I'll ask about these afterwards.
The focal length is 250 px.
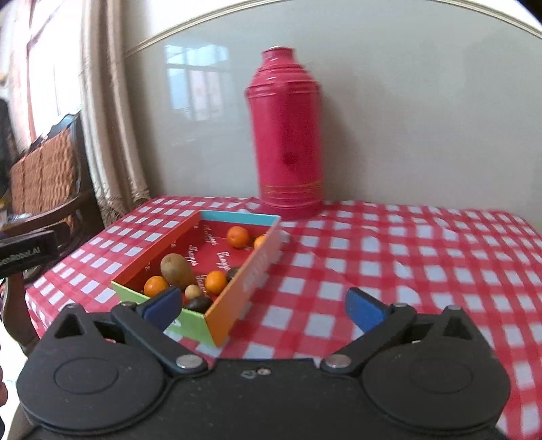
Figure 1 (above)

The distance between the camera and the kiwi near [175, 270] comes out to 13 inches.
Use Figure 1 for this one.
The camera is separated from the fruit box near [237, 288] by 11 inches.
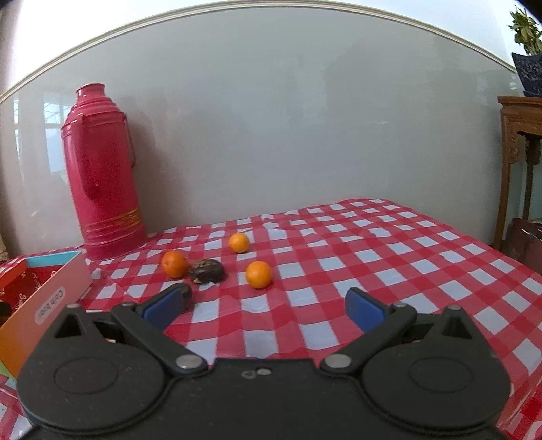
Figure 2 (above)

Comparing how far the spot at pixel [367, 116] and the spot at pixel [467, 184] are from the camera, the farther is the spot at pixel [467, 184].
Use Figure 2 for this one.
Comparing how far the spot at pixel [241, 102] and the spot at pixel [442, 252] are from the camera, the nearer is the spot at pixel [442, 252].
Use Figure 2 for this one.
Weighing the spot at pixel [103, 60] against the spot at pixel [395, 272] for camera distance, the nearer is the spot at pixel [395, 272].
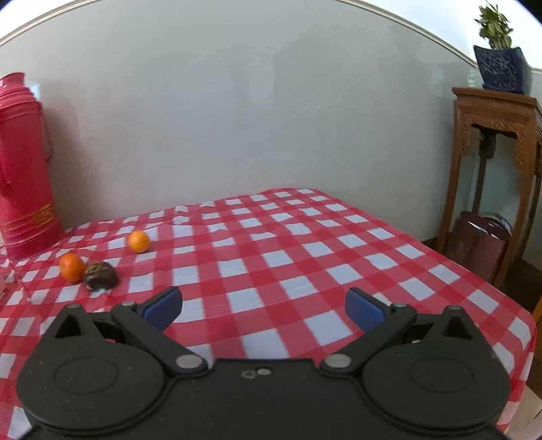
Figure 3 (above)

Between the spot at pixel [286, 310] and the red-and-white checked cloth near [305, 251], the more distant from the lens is the red-and-white checked cloth near [305, 251].
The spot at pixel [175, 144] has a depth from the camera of 19 inches.
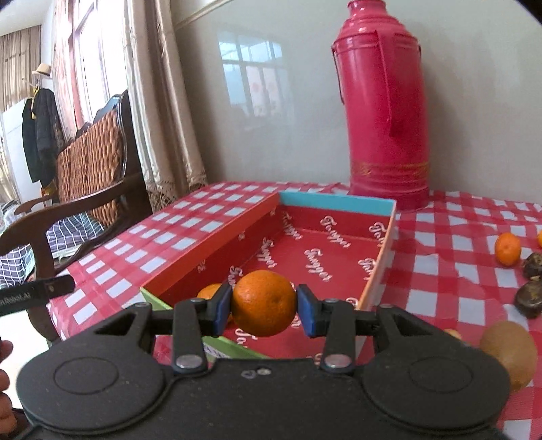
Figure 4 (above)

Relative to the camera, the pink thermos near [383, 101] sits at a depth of 12 inches.
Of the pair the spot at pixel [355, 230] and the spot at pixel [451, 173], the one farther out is the spot at pixel [451, 173].
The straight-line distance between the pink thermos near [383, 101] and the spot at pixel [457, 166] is 9 inches.
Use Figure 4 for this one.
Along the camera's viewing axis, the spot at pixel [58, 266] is 23 inches out.
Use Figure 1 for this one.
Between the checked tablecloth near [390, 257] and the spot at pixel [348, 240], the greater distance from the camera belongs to the spot at pixel [348, 240].
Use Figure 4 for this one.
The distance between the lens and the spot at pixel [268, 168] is 25 inches.
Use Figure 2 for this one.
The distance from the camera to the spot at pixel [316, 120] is 21 inches.
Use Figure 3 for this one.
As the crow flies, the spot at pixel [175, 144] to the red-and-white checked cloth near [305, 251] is 14 inches.
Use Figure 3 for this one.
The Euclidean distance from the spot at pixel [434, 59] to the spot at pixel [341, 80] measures 18 inches.
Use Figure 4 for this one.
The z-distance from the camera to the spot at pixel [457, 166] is 15 inches.
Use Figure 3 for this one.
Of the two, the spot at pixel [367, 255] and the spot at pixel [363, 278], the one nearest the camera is the spot at pixel [363, 278].
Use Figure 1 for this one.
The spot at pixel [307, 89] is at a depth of 16 inches.
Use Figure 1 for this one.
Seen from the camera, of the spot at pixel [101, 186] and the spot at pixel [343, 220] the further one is the spot at pixel [101, 186].
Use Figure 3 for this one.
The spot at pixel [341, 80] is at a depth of 21 inches.
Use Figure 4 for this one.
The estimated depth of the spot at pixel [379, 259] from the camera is 7 inches.
